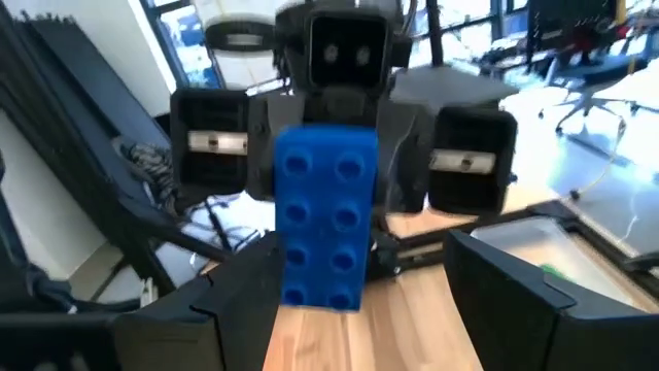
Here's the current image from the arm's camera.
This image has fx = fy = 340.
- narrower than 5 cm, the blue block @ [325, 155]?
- Yes.
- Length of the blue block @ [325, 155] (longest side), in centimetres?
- About 6.4 cm.
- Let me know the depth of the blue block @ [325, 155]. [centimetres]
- About 10.6 cm.
